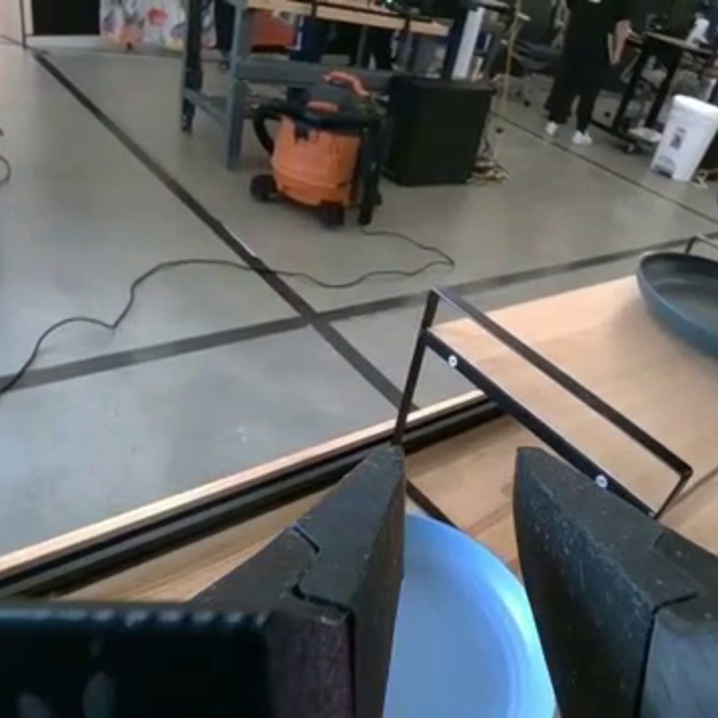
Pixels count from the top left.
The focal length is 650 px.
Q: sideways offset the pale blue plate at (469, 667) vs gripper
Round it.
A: 0.03 metres to the right
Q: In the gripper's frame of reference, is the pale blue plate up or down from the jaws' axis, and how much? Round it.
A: 0.26 metres down
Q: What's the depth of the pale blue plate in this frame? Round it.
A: 0.41 metres
